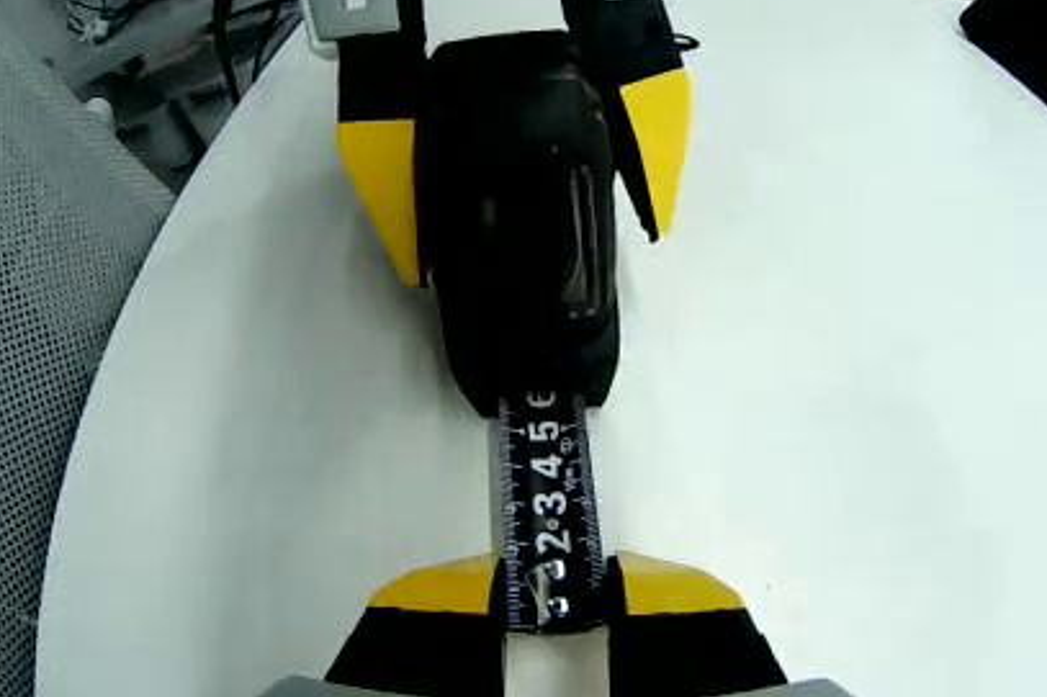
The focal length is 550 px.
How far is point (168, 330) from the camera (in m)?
0.186
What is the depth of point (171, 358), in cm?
17.7
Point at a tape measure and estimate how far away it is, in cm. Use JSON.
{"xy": [546, 474], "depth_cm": 13.0}
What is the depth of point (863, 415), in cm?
14.2
